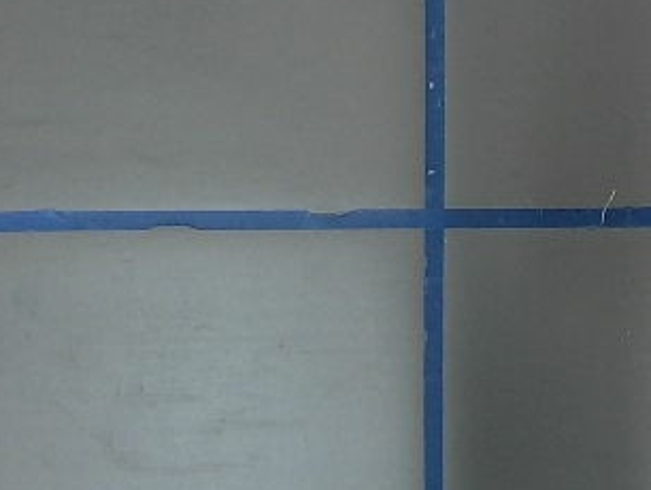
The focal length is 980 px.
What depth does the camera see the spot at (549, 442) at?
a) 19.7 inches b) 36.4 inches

a

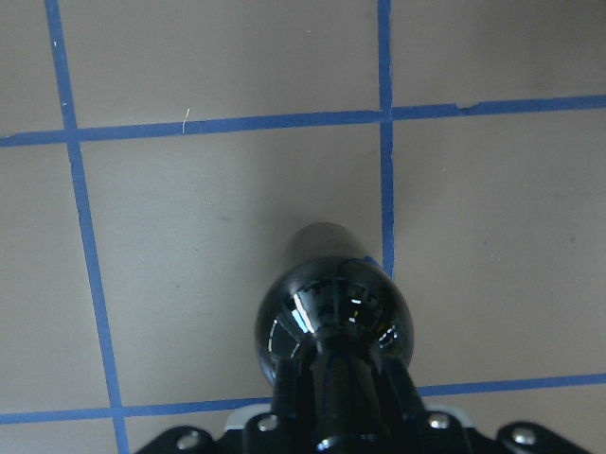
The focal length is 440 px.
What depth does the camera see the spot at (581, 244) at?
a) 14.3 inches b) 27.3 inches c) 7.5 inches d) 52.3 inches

a

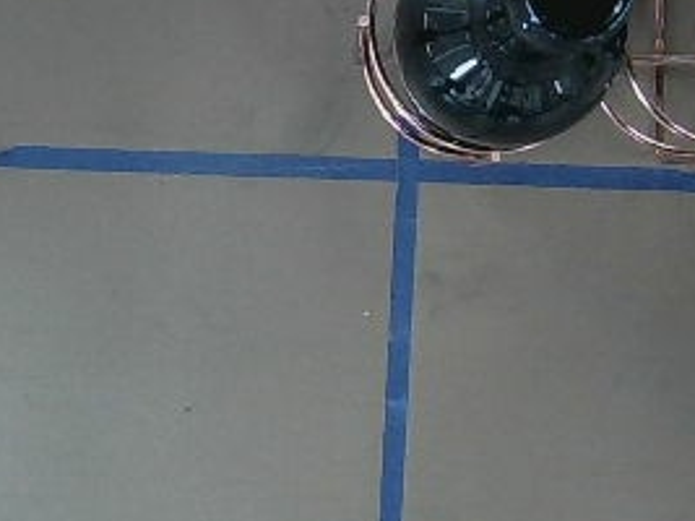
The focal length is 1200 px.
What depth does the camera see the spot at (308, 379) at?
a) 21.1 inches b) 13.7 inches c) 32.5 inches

a

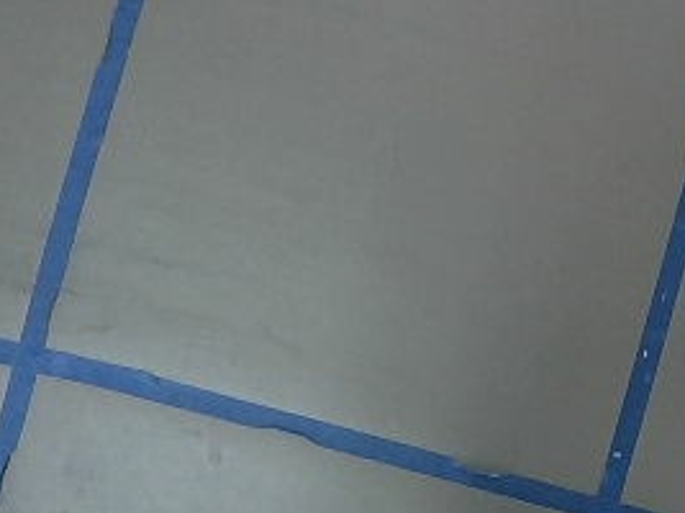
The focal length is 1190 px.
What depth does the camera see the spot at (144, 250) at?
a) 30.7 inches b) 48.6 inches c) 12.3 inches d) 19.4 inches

d

